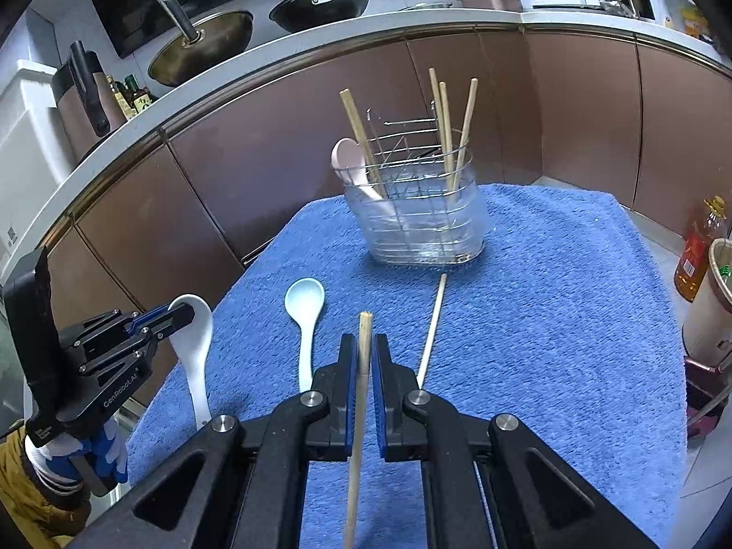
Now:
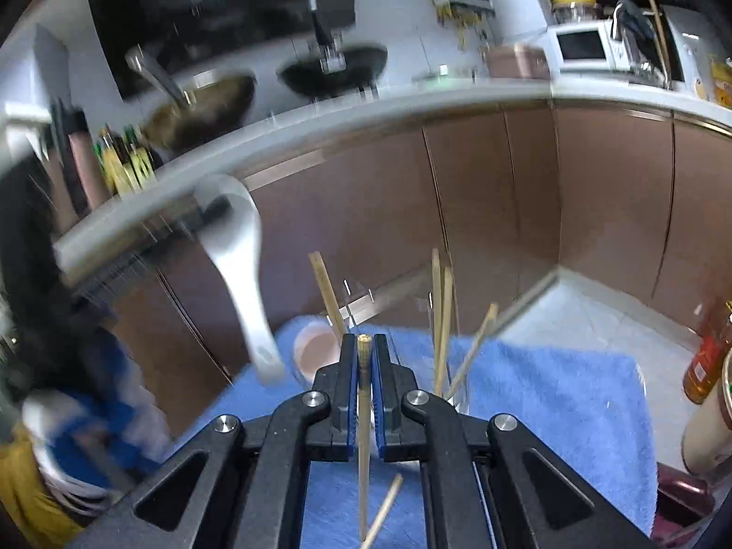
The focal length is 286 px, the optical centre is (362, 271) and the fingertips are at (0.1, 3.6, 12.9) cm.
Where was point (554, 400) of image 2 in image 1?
[548, 214]
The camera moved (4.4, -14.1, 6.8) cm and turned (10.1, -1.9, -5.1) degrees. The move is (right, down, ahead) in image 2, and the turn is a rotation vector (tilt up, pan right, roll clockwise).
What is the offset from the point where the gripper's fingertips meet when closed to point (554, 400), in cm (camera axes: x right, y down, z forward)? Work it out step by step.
In image 1: (548, 214)
Lens distortion: too large to triangulate
Depth by eye ~ 24.2 cm
Right of the camera ~ 21.5 cm
Down from the camera ~ 14.5 cm
Offset = (right, down, depth) - fingertips = (21.5, 14.5, 24.2) - (0.1, 3.6, 12.9) = (21.4, 10.9, 11.3) cm
Between the fingers? no
